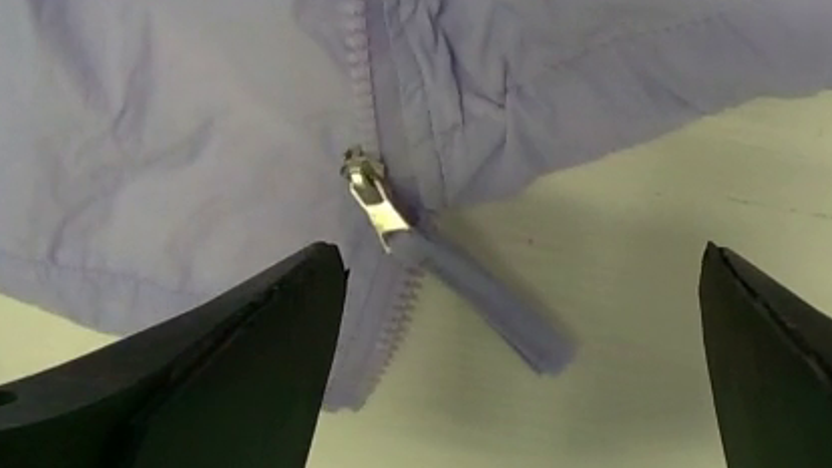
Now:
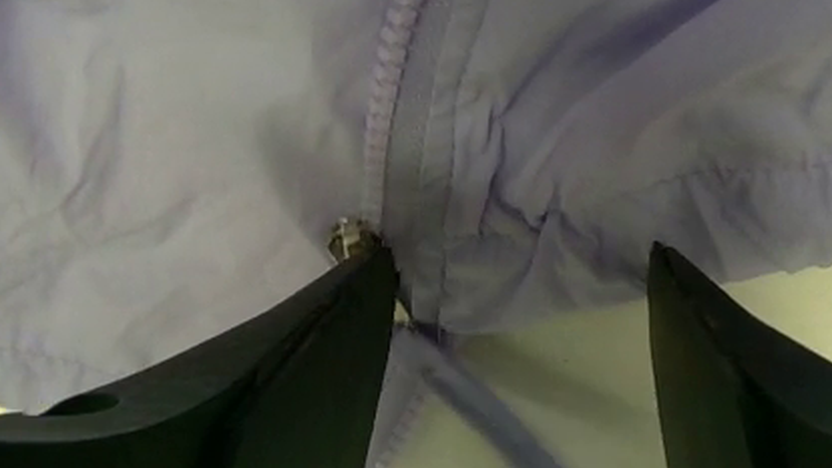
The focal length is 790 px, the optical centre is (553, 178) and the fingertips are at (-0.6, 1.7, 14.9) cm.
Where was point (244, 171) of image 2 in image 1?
[248, 95]
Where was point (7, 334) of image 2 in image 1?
[77, 256]
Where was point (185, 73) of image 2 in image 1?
[191, 14]
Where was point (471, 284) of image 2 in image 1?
[464, 166]
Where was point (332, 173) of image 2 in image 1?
[319, 88]
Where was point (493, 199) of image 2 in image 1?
[463, 87]
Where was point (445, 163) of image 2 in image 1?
[415, 74]
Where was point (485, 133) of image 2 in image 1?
[432, 35]
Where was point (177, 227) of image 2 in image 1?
[203, 147]
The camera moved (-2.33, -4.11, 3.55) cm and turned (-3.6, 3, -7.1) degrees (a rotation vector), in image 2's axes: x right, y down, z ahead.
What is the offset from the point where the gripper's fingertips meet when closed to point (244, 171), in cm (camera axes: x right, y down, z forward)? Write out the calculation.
In image 1: (248, 95)
Lens distortion: small
Corrected for the turn = (248, 95) rotated by (3.6, -3, 7.1) degrees = (212, 1)
Disparity in y = 1 - 171 = -170 px
Pixels from centre = 1 - 178 = -177 px
Depth = (focal length · move down - pixels from centre · move ahead) / disparity = (790 · (-4.11) - (-177) · 3.55) / (-170) = (-3246.9 - (-628.35)) / (-170) = -2618.55 / (-170) = 15.4 cm
Right of the camera = (x - centre x) · depth / focal length = (244 - 553) · 15.4 / 790 = -6.0 cm
Down from the camera = (y - centre y) · depth / focal length = (171 - 178) · 15.4 / 790 = -0.1 cm
Offset = (right, down, depth) - fingertips = (-6.0, -0.1, 15.4) - (-0.6, 1.7, 14.9) = (-5.4, -1.8, 0.5) cm
Is that point where the fingertips would close? no
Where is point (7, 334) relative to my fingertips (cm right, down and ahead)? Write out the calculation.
In image 1: (77, 256)
Lens distortion: small
Corrected for the turn = (77, 256) rotated by (3.6, -3, 7.1) degrees = (17, 144)
Disparity in y = 144 - 334 = -190 px
Pixels from centre = 144 - 178 = -34 px
Depth = (focal length · move down - pixels from centre · move ahead) / disparity = (790 · (-4.11) - (-34) · 3.55) / (-190) = (-3246.9 - (-120.7)) / (-190) = -3126.2 / (-190) = 16.5 cm
Right of the camera ≈ -11.6 cm
Down from the camera ≈ 3.3 cm
Offset = (right, down, depth) - fingertips = (-11.6, 3.3, 16.5) - (-0.6, 1.7, 14.9) = (-11.0, 1.6, 1.6) cm
Is that point where the fingertips would close? no
